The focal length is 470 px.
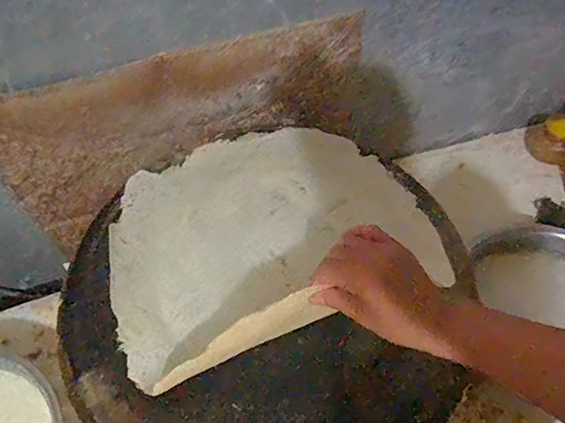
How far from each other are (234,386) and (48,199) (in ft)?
2.002

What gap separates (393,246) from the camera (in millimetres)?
459

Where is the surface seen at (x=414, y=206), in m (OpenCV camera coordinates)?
(0.195, -0.007, 0.694)

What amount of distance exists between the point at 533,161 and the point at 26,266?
117.4 centimetres

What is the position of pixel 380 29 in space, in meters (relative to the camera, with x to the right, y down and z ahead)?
(0.174, -0.323, 0.831)

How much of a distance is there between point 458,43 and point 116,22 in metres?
0.619

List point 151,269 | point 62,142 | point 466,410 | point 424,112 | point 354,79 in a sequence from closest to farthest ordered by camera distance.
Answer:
point 466,410, point 151,269, point 62,142, point 354,79, point 424,112

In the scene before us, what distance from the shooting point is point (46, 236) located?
1.012 m

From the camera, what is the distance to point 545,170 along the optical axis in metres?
1.058

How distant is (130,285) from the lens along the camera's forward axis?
60.2 centimetres

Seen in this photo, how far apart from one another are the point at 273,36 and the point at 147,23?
203 millimetres

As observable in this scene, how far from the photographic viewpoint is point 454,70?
953 millimetres

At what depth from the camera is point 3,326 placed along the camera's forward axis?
926 mm

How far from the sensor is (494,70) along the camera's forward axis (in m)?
0.980

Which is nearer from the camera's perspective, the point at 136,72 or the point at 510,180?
the point at 136,72

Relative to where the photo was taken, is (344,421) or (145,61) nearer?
(344,421)

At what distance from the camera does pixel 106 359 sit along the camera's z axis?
56.1 cm

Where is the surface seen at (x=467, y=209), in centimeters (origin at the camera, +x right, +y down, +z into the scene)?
(41.7, -0.4, 105.7)

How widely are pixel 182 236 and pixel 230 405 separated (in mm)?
239

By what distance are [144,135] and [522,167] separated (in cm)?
82.3

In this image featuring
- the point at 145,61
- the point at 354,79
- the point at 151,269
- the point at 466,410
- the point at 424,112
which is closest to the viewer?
the point at 466,410

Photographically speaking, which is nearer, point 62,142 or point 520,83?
point 62,142

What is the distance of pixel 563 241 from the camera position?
0.873 m
